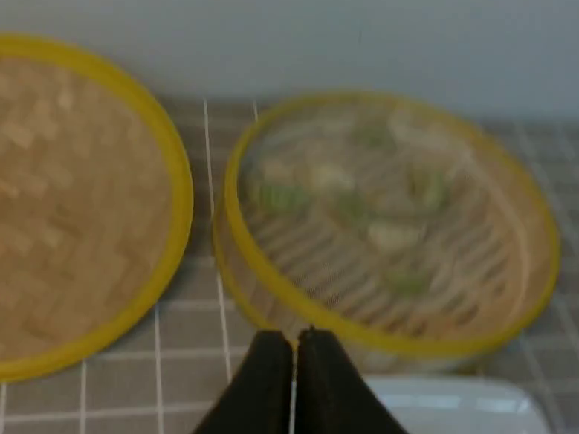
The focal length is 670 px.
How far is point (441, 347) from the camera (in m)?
0.435
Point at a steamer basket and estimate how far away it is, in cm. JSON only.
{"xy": [473, 270], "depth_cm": 51.7}
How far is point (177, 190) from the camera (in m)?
0.489
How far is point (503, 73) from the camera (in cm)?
67.1
